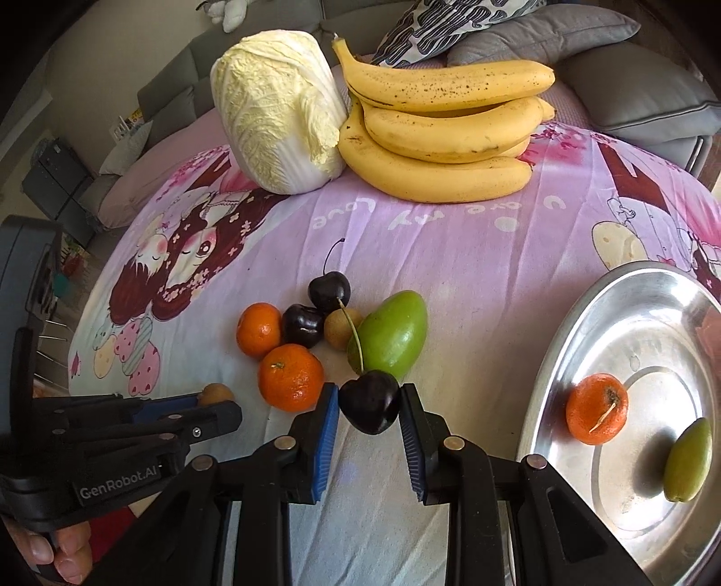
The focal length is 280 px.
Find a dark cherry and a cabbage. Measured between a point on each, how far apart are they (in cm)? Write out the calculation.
Dark cherry: pixel (370, 407), depth ~ 11.1 cm
Cabbage: pixel (277, 131), depth ~ 16.9 cm
Offset in the image plane ~ 19.3 cm
Depth offset = 16.9 - 11.1 = 5.8 cm
Straight-line distance = sqrt(offset in the image plane**2 + depth offset**2) = sqrt(19.3**2 + 5.8**2) = 20.2 cm
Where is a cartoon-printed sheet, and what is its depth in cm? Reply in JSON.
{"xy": [451, 271], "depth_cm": 17.5}
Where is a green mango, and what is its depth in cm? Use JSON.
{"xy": [394, 334], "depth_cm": 14.0}
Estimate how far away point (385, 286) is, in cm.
18.5
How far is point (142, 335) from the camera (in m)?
0.246
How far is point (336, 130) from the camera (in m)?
0.165
